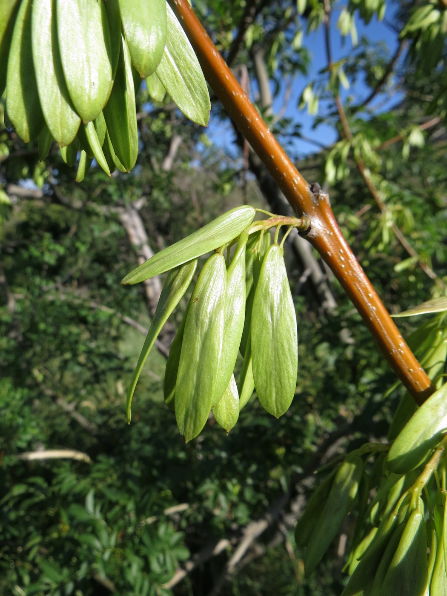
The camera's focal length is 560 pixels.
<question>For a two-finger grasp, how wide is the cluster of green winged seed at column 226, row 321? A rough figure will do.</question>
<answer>~36 mm.</answer>
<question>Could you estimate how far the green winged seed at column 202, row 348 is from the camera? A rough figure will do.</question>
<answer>~109 mm.</answer>
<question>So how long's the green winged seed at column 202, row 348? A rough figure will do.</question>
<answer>~36 mm.</answer>
